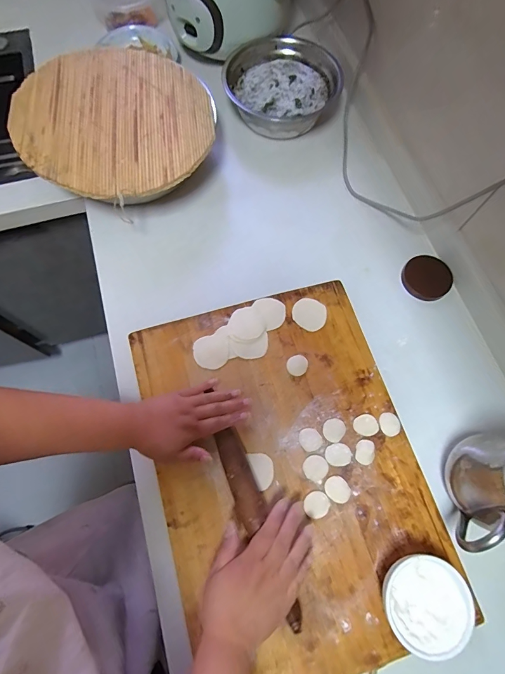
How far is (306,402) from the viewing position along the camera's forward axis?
521mm

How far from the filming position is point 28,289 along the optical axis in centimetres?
91.4

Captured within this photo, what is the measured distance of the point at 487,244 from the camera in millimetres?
610

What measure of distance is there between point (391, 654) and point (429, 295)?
50.7cm

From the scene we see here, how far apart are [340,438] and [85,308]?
2.942 feet

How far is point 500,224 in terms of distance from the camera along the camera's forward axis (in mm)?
597

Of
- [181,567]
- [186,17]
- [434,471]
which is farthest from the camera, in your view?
[186,17]

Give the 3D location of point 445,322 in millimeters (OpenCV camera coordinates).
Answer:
(326, -24, 596)

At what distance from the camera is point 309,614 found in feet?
1.432

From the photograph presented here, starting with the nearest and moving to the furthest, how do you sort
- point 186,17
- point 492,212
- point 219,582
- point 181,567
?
point 219,582 → point 181,567 → point 492,212 → point 186,17

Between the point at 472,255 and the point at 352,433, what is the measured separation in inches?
15.20

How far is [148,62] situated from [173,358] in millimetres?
541

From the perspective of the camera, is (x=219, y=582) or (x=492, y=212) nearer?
(x=219, y=582)

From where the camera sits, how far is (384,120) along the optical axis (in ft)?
2.465

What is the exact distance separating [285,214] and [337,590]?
1.953 ft

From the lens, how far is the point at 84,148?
570 mm

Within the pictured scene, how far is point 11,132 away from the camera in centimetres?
57.0

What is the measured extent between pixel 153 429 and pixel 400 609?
355 millimetres

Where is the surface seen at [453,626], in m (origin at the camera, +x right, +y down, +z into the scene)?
(0.226, 0.326, 0.397)

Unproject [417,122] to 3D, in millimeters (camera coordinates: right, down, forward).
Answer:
(358, -464, 765)

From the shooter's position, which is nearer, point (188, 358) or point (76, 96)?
point (188, 358)

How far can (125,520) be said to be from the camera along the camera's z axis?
0.692 m
